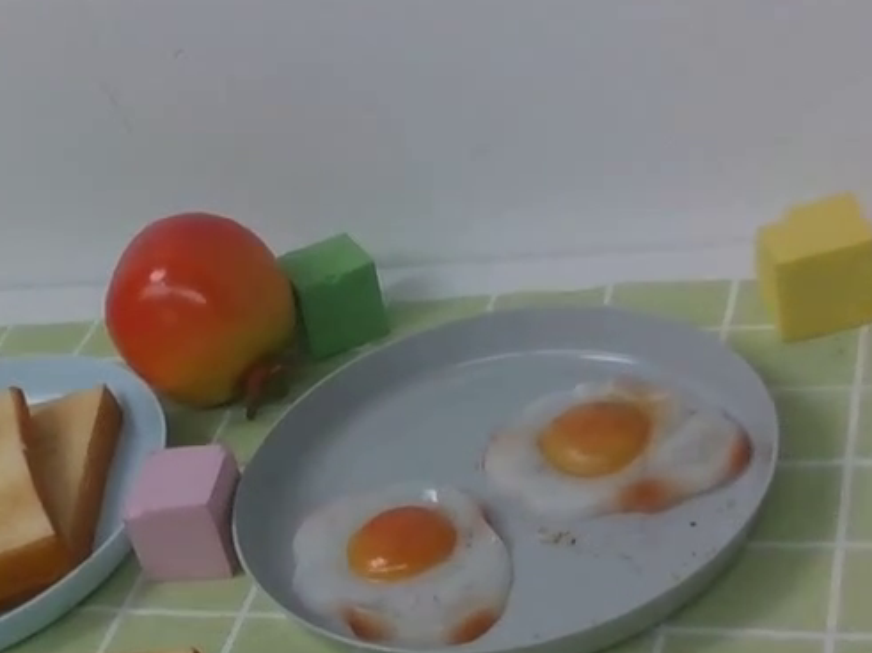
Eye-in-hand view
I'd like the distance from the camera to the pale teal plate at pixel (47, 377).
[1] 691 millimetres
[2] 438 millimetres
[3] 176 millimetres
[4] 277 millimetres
[1]
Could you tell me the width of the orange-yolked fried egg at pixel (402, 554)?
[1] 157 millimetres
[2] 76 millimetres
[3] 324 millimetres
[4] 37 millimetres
[2]
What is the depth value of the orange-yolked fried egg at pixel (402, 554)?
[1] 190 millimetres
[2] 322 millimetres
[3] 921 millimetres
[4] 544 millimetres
[4]
